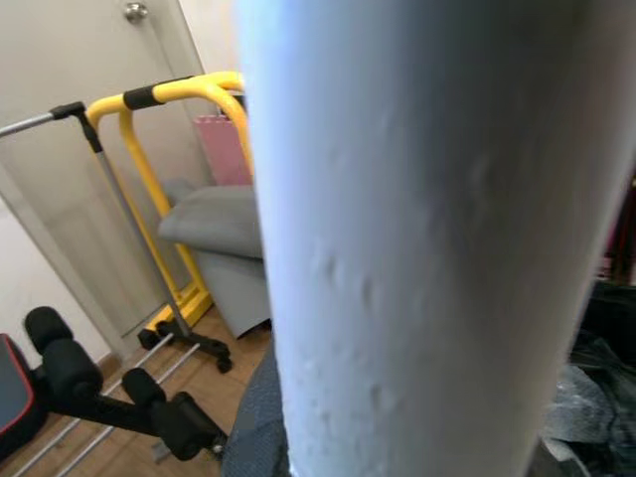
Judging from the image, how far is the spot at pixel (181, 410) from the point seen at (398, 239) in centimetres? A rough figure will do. ~93 centimeters
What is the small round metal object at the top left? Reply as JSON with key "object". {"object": "door knob"}
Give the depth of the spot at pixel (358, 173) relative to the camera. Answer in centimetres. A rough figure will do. ~6 centimeters
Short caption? White cylinder blocking a cluttered room
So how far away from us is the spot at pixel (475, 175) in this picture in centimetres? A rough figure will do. ~6 centimeters
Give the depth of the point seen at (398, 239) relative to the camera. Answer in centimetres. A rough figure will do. ~7 centimeters
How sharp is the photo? Soft and slightly blurry
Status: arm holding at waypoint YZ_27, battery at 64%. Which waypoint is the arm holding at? The arm is holding at waypoint YZ_27.
